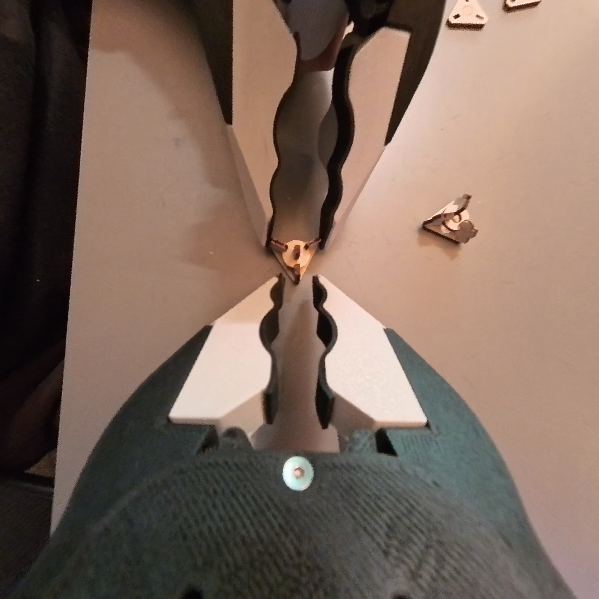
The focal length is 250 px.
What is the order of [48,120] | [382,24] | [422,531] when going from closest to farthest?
[422,531]
[382,24]
[48,120]

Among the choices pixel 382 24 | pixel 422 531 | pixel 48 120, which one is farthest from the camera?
pixel 48 120

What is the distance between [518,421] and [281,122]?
260 millimetres

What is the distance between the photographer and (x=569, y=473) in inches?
6.53

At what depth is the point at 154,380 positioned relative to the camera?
7.3cm

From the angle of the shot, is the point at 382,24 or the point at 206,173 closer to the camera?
the point at 382,24

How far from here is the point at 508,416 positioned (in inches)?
6.59

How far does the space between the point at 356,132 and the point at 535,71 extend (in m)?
0.188

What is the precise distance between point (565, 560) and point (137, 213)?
14.07 inches

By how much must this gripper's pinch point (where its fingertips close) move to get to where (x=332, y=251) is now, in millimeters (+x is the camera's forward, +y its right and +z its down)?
(19, 22, -18)

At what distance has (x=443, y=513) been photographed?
4.5 cm

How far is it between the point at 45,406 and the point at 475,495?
30.9 centimetres

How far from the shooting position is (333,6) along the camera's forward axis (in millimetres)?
109

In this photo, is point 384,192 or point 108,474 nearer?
point 108,474

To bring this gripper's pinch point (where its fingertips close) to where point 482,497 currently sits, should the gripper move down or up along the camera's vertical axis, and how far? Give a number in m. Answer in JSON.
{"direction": "down", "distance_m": 0.054}

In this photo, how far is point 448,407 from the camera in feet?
0.217

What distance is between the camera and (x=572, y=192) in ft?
0.601

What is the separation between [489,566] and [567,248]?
227 millimetres

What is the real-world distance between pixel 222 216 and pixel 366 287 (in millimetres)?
109

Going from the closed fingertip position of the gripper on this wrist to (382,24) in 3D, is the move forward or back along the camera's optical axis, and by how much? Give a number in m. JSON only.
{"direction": "back", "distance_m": 0.050}

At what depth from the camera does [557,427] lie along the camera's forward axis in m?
0.168

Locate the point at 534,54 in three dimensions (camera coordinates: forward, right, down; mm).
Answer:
(191, 179, -186)

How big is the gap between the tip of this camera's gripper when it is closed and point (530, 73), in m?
0.236

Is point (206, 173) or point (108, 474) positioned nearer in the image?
point (108, 474)

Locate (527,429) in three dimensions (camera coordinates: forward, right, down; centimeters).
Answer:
(16.7, 15.1, 8.7)

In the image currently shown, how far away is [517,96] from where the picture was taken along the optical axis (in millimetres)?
187

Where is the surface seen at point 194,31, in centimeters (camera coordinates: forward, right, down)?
(17.9, -7.5, -19.1)
